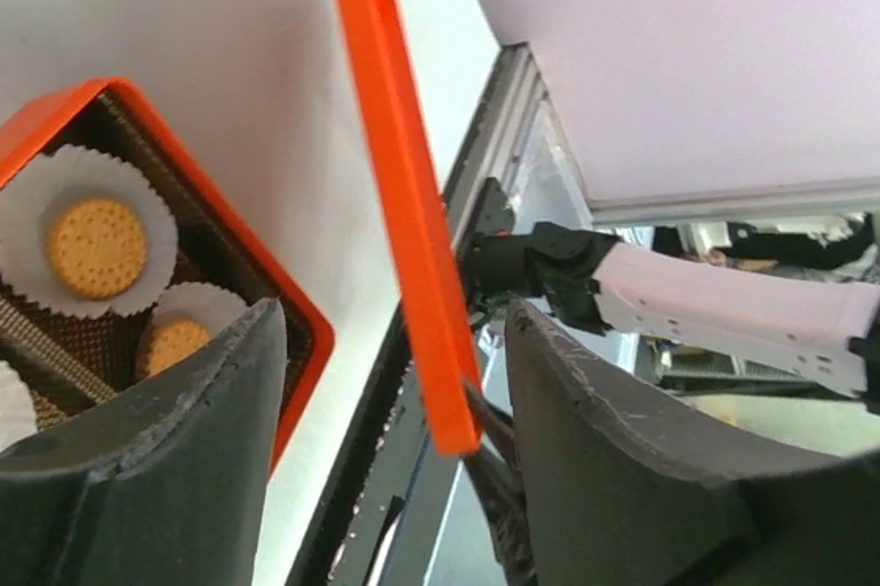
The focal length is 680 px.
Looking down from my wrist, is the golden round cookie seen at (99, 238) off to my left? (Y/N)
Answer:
Y.
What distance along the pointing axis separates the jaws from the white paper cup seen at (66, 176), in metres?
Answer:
The white paper cup seen at (66, 176) is 0.137 metres ahead.
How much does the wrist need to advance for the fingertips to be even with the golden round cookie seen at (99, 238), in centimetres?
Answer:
12.2 centimetres or so.
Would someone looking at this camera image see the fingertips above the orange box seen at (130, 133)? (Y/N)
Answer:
N.
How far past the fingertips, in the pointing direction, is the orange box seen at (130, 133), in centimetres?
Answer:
About 15.5 centimetres.
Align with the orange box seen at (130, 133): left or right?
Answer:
Left, I think.
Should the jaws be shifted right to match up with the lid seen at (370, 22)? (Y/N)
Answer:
N.
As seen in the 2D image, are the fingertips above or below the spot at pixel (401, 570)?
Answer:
In the 2D image, the fingertips are above the spot at pixel (401, 570).
